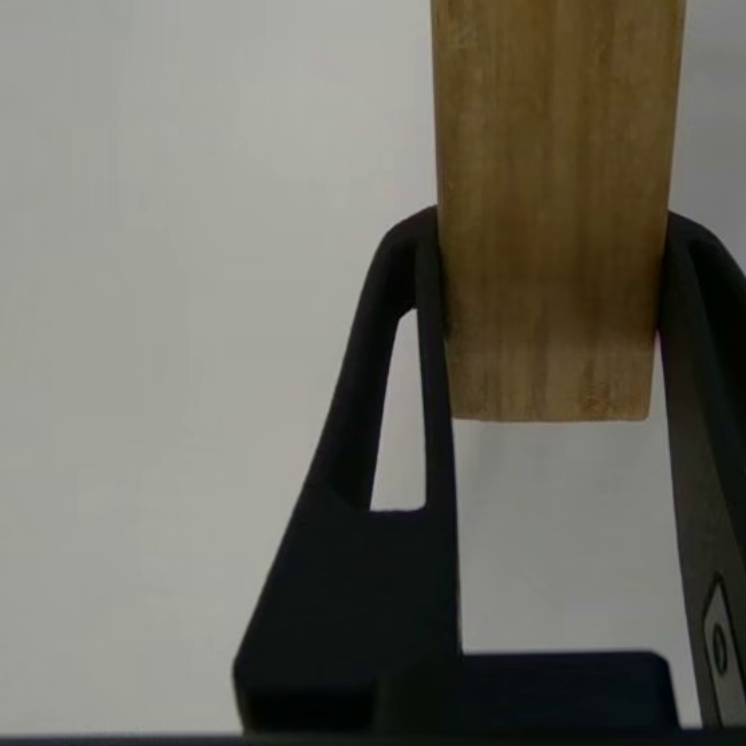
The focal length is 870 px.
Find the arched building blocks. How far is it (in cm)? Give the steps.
Pixel: (555, 171)
Edges: (437, 188), (669, 188)
Span in the image = 669 - 437 = 232 px
Actual span ≈ 2.8 cm
Depth = focal length · actual span / span in the image = 870 · 2.8 / 232 = 10.5 cm
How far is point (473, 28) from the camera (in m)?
0.097
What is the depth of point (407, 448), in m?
0.236
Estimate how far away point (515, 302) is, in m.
0.111
